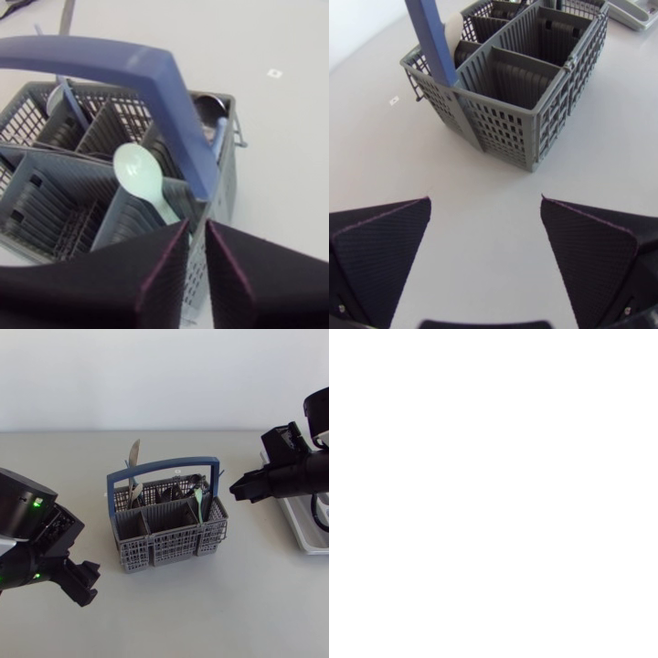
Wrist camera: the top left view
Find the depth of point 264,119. Point 264,119 sits about 33.8 cm away.
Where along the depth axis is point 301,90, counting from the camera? About 34.9 cm from the camera.
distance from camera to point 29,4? 81.6 cm or so.
